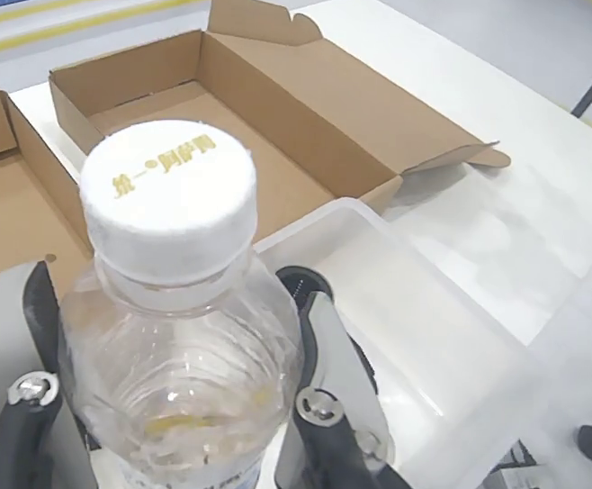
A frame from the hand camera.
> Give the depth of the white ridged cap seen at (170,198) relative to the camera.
0.079m
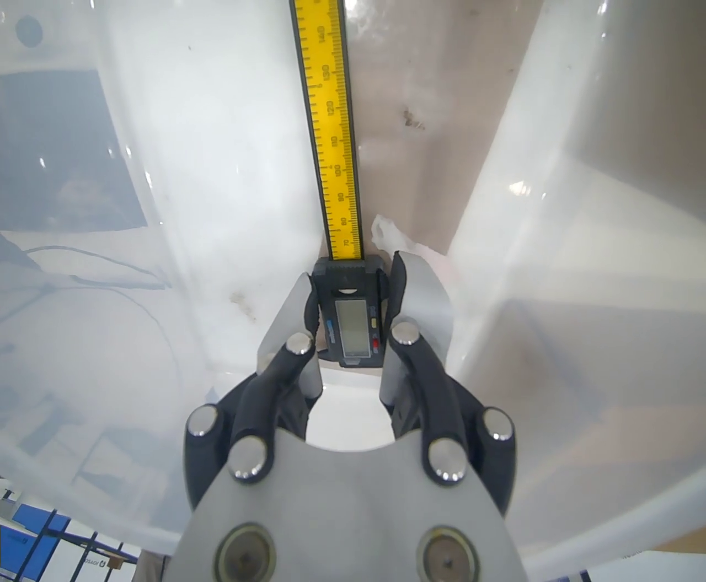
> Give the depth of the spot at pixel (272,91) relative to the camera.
0.091m
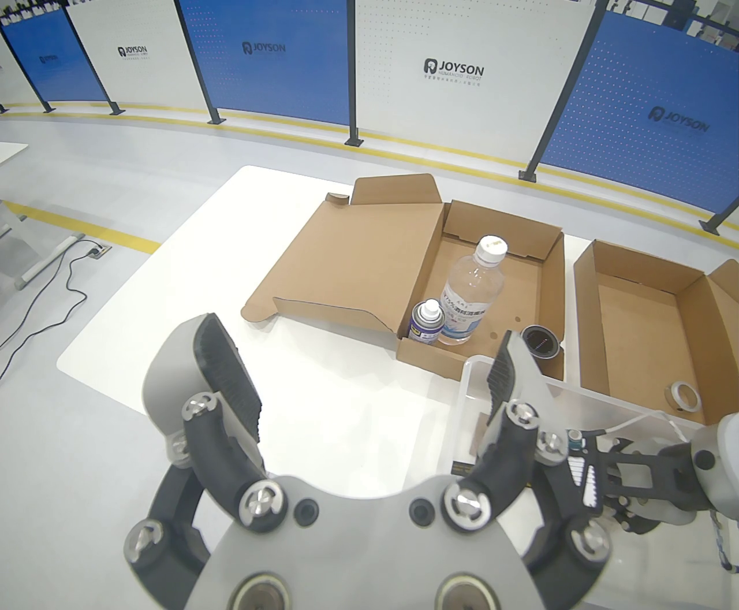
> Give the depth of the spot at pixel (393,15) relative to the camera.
1.655m
